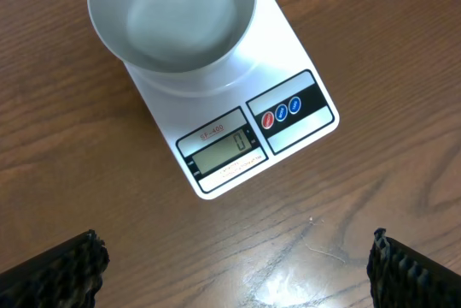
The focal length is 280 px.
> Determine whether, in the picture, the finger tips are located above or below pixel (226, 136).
below
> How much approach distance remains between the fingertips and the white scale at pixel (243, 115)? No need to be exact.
7 inches
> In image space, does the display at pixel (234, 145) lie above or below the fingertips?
above
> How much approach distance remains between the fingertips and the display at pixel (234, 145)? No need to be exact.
6 inches
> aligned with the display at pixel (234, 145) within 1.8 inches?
yes
